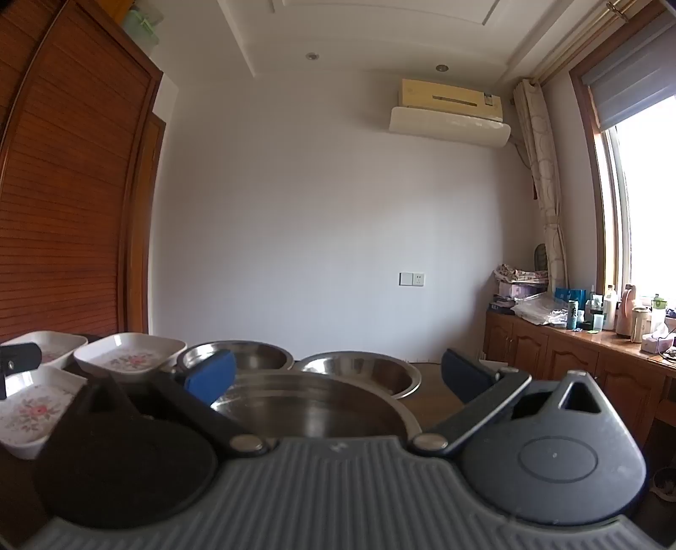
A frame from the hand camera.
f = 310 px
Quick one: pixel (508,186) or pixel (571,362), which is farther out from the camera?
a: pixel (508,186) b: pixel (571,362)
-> a
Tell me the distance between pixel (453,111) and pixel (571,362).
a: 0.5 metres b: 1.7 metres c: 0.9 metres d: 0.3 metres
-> b
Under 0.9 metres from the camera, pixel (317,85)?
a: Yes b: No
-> b
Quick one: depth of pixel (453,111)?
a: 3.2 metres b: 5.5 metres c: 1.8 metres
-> c
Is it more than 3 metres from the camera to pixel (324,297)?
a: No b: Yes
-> a
